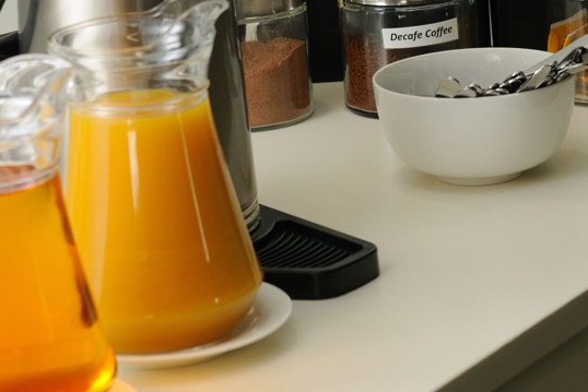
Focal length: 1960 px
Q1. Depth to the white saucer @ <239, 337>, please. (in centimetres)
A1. The distance between the lens and the white saucer @ <239, 337> is 117.4 centimetres.

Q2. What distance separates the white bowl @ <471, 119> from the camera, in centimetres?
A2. The distance from the camera to the white bowl @ <471, 119> is 138.0 centimetres.

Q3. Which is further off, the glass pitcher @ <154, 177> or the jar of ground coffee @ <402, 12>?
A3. As for the glass pitcher @ <154, 177> and the jar of ground coffee @ <402, 12>, the farther away is the jar of ground coffee.

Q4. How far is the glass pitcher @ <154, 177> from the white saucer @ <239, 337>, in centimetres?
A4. The estimated distance from the white saucer @ <239, 337> to the glass pitcher @ <154, 177> is 11.5 centimetres.

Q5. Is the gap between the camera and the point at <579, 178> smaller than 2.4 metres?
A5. Yep

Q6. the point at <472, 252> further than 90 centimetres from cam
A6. Yep

